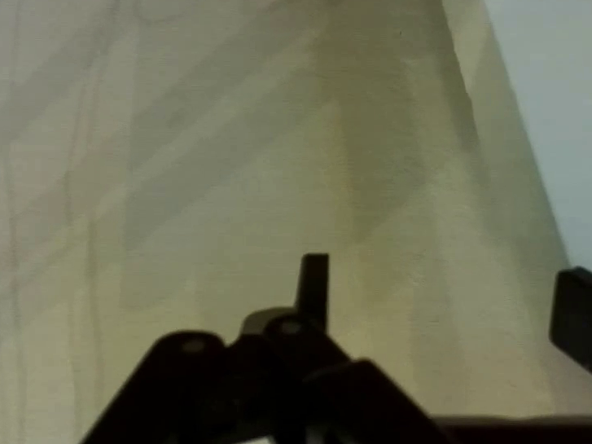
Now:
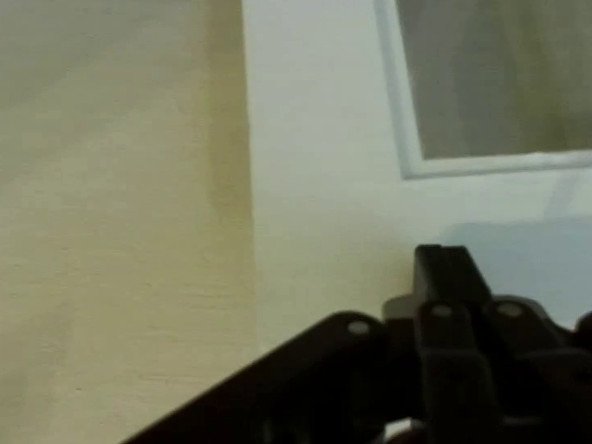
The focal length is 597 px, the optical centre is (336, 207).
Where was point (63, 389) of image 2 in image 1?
out of view
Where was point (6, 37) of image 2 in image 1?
[203, 300]
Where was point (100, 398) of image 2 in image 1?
out of view
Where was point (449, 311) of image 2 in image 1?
on the gripper
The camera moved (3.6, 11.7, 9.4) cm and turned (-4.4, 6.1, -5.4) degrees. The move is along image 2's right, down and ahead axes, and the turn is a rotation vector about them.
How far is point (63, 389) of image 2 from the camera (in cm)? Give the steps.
In image 1: out of view, so can't triangulate
Depth ≈ 26.2 cm
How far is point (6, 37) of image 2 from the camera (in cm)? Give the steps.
In image 1: (203, 300)
Lens distortion: small
Without the rotation = (203, 300) rotated by (4.4, -6.1, 5.4) degrees = (130, 239)
Parallax in y = 239 - 37 = 202 px
Pixels from centre = 239 - 207 = 32 px
Depth = (focal length · move down - pixels from centre · move ahead) / parallax = (597 · 11.7 - 32 · 9.4) / 202 = (6984.9 - 300.8) / 202 = 6684.1 / 202 = 33.1 cm
